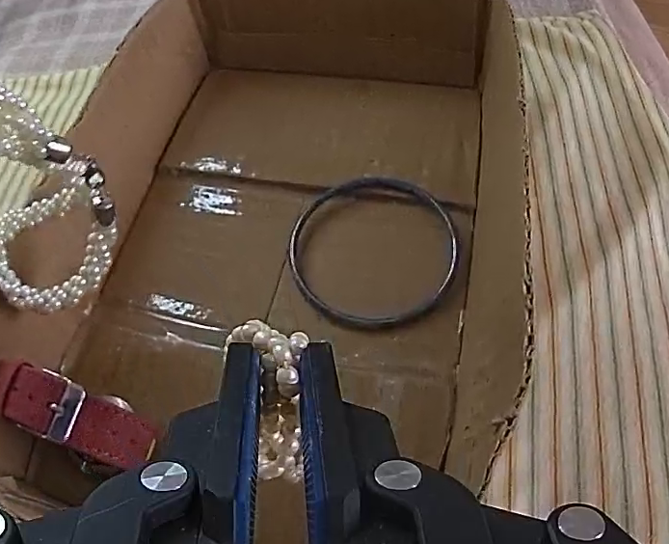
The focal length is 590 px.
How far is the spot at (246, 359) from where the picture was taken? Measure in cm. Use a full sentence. From the lens, the spot at (246, 359) is about 11.1 cm away.
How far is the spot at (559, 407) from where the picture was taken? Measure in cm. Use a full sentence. From the lens, the spot at (559, 407) is about 21.2 cm away.
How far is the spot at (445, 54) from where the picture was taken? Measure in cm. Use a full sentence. From the lens, the spot at (445, 54) is about 28.3 cm away.
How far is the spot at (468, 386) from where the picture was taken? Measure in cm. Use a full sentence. From the lens, the spot at (468, 386) is about 20.1 cm away.
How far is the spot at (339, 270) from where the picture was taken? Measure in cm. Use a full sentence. From the lens, the spot at (339, 270) is about 24.5 cm away.
